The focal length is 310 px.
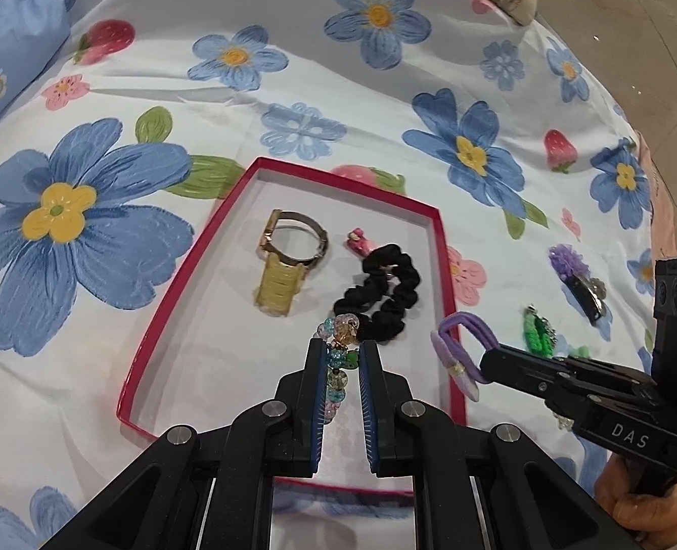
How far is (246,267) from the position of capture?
248 mm

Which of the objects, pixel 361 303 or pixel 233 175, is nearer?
pixel 361 303

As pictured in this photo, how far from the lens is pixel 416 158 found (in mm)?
417

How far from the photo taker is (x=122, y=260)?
0.200 m

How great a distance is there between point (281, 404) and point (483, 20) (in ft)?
2.068

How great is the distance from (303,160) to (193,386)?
28.2 cm

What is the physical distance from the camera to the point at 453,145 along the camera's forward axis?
0.484 m

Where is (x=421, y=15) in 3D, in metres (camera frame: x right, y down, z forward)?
(0.135, -0.421, 0.363)

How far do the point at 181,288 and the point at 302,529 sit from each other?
0.578 ft

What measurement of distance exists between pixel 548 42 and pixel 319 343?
2.478 ft

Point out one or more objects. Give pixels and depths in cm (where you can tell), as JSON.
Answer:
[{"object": "green braided band", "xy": [538, 332]}, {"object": "black scrunchie", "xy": [387, 294], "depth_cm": 25.5}, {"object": "purple hair clip", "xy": [576, 276], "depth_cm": 39.1}, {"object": "pastel bead bracelet", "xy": [339, 342]}, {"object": "gold watch", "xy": [301, 241], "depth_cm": 28.2}, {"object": "red-rimmed white tray", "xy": [169, 302], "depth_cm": 18.7}]

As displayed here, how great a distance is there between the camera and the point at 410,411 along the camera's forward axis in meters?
0.077

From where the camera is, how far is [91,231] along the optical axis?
202 millimetres

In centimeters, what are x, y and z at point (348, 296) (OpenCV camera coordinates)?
(0.8, 1.6, 23.7)

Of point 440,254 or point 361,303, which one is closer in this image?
point 361,303

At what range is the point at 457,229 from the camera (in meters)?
0.362

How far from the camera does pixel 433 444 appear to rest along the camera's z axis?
0.211ft

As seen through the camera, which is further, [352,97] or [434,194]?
[352,97]
